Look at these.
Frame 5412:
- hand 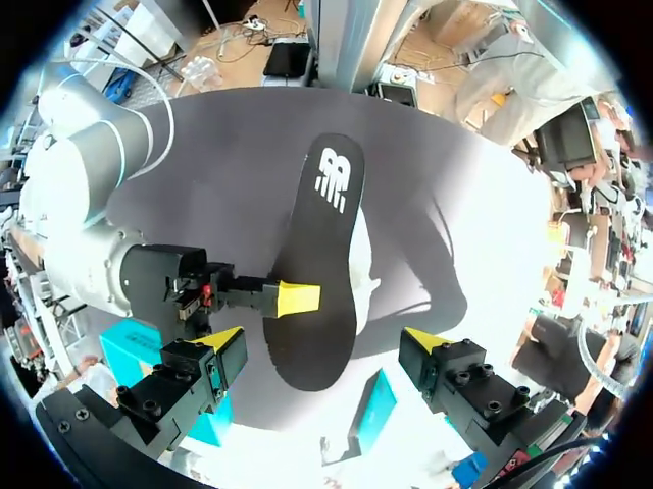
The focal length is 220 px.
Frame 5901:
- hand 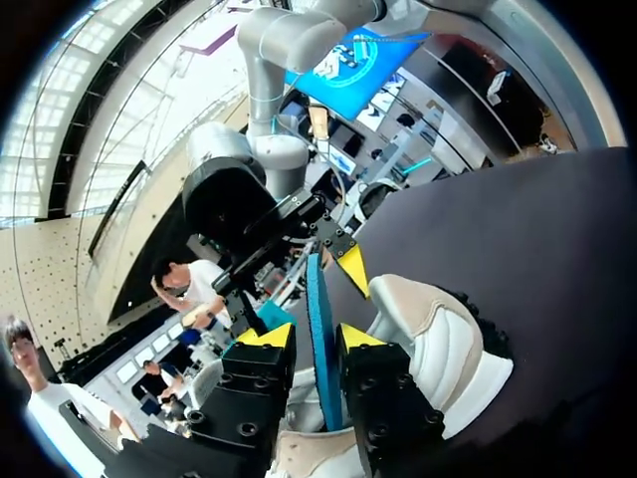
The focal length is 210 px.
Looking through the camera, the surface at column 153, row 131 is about 3876 mm away.
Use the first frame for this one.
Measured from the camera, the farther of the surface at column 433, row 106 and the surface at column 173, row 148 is the surface at column 433, row 106.
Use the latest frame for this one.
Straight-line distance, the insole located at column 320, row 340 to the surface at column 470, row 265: 214 mm.
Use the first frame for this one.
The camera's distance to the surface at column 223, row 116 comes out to 386 mm.
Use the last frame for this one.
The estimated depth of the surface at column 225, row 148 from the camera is 230 mm.
